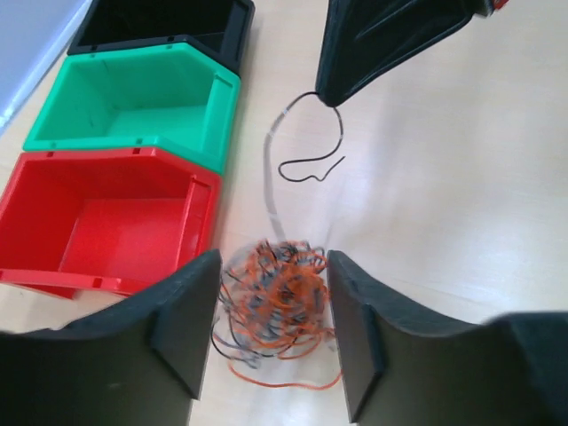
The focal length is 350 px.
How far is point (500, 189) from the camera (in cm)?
29.7
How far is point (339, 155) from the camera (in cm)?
34.2
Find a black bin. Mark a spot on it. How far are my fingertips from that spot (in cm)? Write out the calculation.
Where the fingertips would meet: pixel (272, 255), depth ≈ 14.9 cm
Black bin: pixel (214, 26), depth ≈ 44.1 cm
Forward = object depth - fingertip depth = 44.1 - 14.9 = 29.2 cm
Right of the fingertips ≈ -8.7 cm
Down from the fingertips ≈ -26.2 cm
Straight-line distance = √(forward² + right² + down²) = √(29.2² + (-8.7)² + (-26.2)²) = 40.2 cm
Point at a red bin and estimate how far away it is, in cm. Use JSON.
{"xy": [109, 221], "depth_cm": 35.9}
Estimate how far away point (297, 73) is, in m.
0.398
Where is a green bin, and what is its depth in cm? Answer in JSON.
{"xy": [166, 98], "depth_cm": 39.6}
